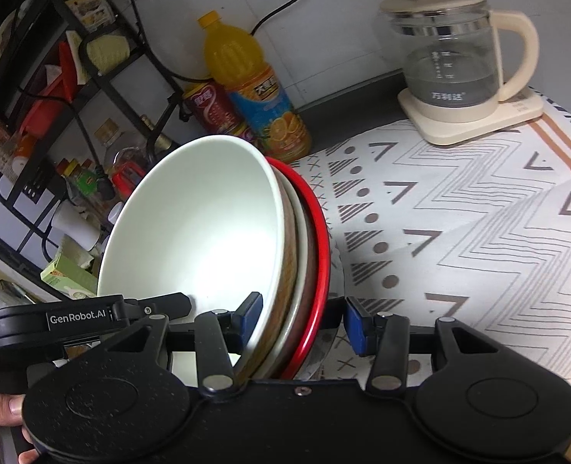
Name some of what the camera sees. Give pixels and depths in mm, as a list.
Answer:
- red can (213, 107): 431 mm
- orange juice bottle (251, 85): 379 mm

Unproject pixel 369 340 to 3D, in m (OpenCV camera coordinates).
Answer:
(0.030, 0.039, 0.094)

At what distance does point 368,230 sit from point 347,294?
0.09 meters

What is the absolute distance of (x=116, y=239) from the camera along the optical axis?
0.17 meters

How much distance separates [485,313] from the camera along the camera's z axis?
0.22 m

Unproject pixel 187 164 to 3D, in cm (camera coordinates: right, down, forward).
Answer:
(-6.1, -4.2, 16.6)

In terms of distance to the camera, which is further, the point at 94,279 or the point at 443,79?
the point at 94,279

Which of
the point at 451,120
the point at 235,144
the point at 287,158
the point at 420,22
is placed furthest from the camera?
the point at 287,158

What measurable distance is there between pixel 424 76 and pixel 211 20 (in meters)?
0.31

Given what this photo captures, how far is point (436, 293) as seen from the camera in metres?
0.26

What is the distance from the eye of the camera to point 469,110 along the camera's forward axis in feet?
1.01

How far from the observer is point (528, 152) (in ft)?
0.91

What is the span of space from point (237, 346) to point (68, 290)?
57.4 cm

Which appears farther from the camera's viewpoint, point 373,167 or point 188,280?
point 373,167

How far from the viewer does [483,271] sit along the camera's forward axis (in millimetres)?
242

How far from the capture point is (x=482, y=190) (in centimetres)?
29.0

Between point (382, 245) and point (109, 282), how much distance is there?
11.07 inches

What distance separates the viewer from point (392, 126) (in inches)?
16.55
